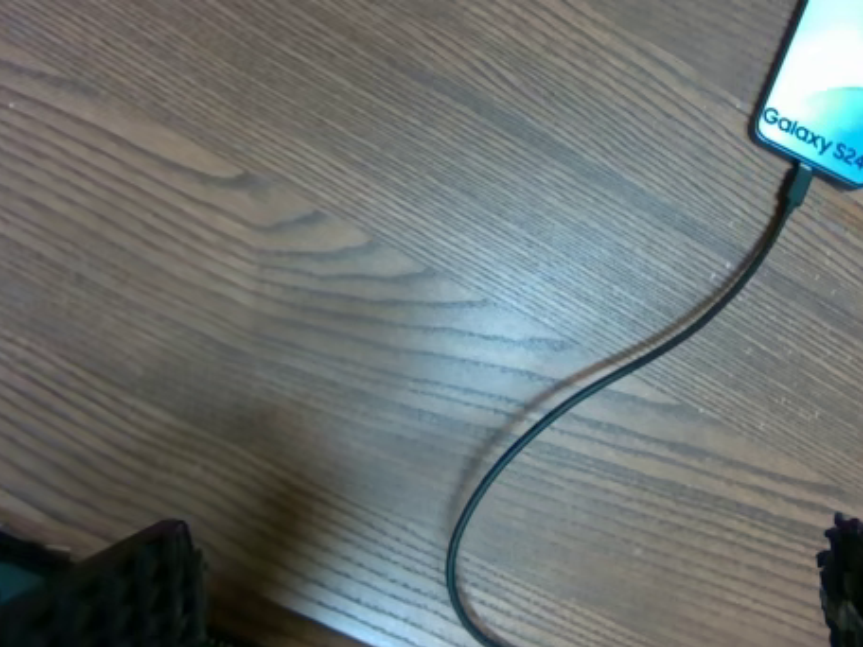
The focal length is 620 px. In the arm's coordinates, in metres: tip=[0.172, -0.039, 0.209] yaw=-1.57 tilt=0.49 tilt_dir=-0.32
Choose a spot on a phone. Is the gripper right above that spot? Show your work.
Phone: at (858, 44)
Where the gripper would land: (422, 410)
Offset right in the image ≈ 0.235 m
Offset up in the image ≈ 0.200 m
Image right, in the arm's axes = (cos(yaw), sin(yaw)) = (cos(-1.57), sin(-1.57)) = (0.001, -1.000)
Image up, in the arm's axes = (-sin(yaw), cos(yaw)) = (1.000, 0.001)
Move = offset right × image right + offset up × image up = 0.235 × (0.001, -1.000) + 0.200 × (1.000, 0.001) = (0.200, -0.235) m
Target = tip + move = (0.172, -0.039) + (0.200, -0.235) = (0.372, -0.274) m
Length of the move = √(0.200² + (-0.235)²) = 0.309 m
Lined up (within 0.02 m)? 0.309 ≥ 0.02, so no
